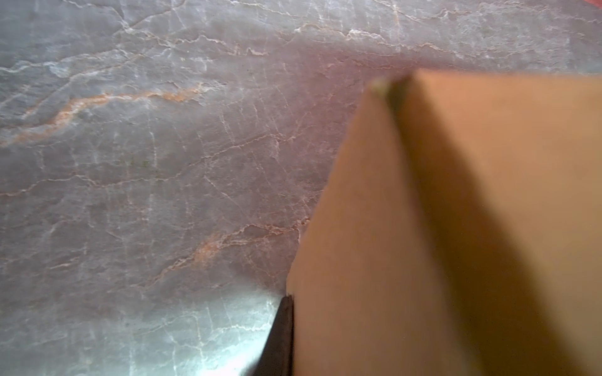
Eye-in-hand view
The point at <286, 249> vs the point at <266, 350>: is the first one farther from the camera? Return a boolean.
True

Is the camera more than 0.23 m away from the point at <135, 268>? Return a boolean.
False

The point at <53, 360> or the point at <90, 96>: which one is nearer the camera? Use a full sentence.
The nearer to the camera, of the point at <53, 360> and the point at <90, 96>, is the point at <53, 360>.

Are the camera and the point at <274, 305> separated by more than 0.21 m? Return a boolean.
False

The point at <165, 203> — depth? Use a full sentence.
The point at <165, 203> lies at roughly 0.134 m from the camera.

